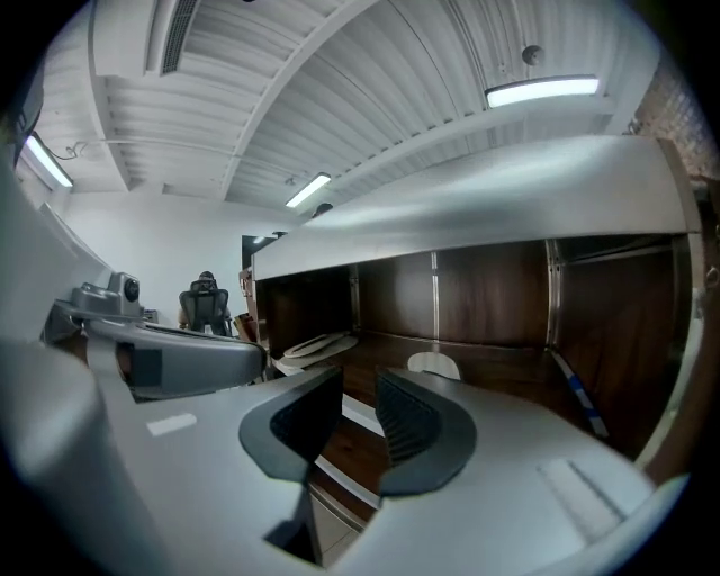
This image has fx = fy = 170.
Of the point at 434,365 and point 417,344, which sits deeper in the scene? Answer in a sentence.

Checking the point at 434,365 against point 417,344, the farther from the camera turns out to be point 417,344.

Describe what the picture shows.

A fisheye view past a gripper's two dark ridged fingers shows an open cabinet-like unit with dark wood-look panels and a metallic top edge, in a white room with a corrugated ceiling.

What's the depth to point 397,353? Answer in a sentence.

The range from the camera to point 397,353 is 455 mm.

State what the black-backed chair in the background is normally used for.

Sitting on

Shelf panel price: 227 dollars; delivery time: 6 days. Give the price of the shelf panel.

227 dollars

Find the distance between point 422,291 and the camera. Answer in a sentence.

Point 422,291 sits 557 mm from the camera.

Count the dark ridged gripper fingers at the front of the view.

There are two dark ridged gripper fingers.

